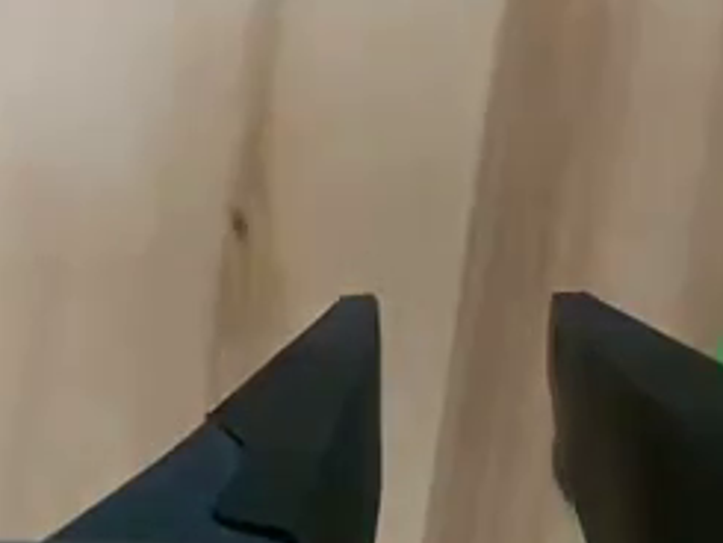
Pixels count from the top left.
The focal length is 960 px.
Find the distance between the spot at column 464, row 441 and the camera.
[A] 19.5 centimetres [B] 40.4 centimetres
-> [A]
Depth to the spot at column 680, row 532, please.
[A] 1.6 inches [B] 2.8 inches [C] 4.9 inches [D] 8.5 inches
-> [B]
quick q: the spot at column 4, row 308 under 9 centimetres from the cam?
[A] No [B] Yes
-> [A]
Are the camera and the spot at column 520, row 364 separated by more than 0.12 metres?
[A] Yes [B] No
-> [A]
